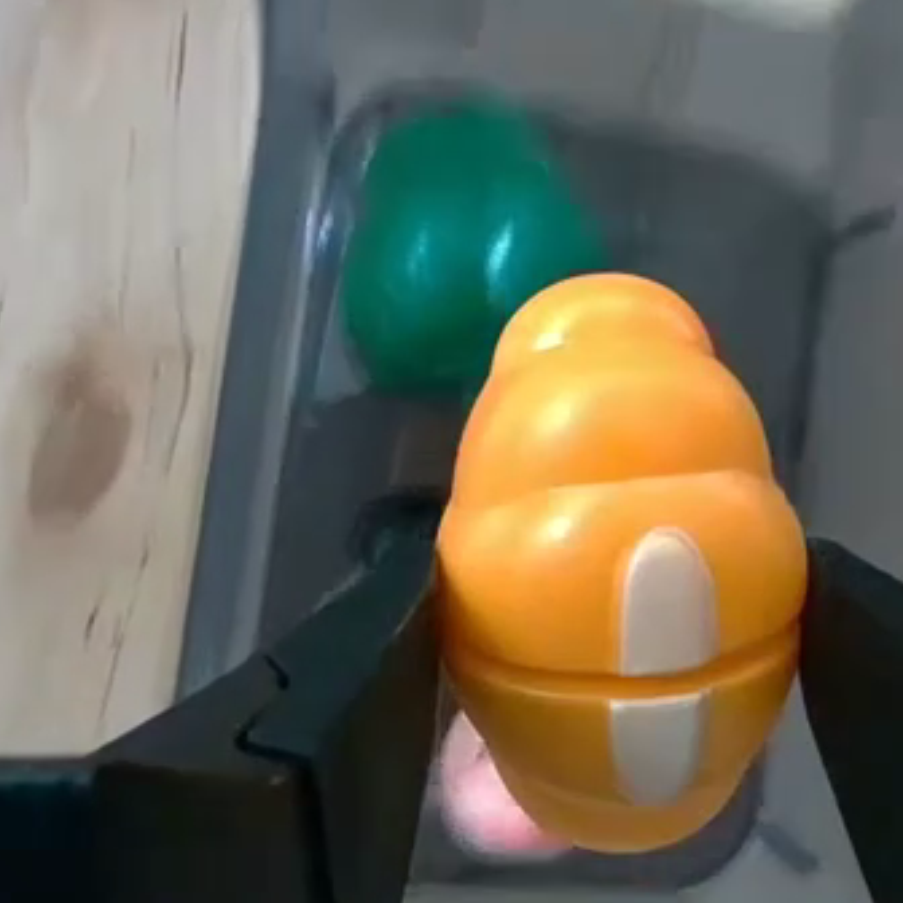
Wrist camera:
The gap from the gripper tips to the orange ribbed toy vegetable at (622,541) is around 1 in.
